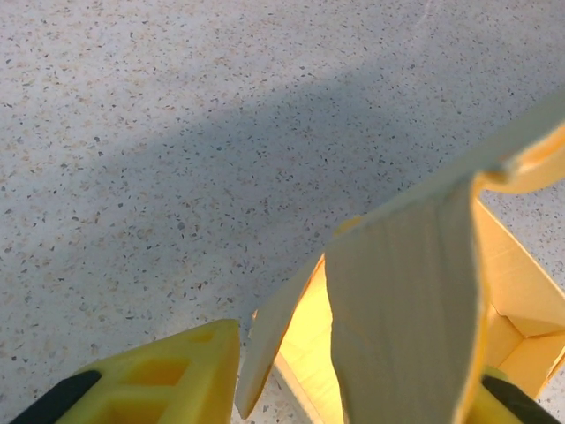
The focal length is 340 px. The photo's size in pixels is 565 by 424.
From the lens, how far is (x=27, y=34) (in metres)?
0.252

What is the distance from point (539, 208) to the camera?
27.1cm

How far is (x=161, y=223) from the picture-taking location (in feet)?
0.686

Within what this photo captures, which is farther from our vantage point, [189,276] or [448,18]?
[448,18]

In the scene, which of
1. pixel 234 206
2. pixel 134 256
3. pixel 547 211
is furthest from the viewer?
pixel 547 211

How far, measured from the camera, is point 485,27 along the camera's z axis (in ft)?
1.213

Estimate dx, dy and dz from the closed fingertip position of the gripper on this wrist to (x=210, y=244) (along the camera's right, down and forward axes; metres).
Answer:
(-0.045, -0.014, 0.116)

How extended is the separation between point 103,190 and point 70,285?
2.36 inches

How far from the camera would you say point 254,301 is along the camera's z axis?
0.199 meters

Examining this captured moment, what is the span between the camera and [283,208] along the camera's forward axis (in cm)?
22.9

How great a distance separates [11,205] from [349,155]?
22.0 centimetres

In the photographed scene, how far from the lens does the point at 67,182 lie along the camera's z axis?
20.9 cm

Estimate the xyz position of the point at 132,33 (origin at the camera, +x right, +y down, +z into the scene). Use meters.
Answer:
(-0.120, -0.143, 0.272)

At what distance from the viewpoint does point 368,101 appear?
28.7 centimetres

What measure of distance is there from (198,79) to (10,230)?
0.159 metres

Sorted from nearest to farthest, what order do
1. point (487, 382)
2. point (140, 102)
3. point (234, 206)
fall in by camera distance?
1. point (487, 382)
2. point (234, 206)
3. point (140, 102)

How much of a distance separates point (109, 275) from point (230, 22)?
0.233 m

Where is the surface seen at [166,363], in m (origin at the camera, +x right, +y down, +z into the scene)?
(-0.024, 0.031, 0.071)

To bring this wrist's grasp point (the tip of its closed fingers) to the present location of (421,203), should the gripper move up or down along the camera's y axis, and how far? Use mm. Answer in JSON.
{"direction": "up", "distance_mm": 36}

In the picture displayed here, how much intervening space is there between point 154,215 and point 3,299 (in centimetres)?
8.6

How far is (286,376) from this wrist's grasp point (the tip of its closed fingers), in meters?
0.065

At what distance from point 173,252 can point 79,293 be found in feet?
0.175

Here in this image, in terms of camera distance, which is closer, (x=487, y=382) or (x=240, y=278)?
(x=487, y=382)

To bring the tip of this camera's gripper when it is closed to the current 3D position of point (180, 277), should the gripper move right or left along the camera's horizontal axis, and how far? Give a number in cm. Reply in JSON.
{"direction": "left", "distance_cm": 6.0}

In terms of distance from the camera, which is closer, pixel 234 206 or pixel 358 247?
pixel 358 247

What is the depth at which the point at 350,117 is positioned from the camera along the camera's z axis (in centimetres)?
27.5

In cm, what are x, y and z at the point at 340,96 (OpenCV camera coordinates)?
(4.8, -9.5, 28.3)
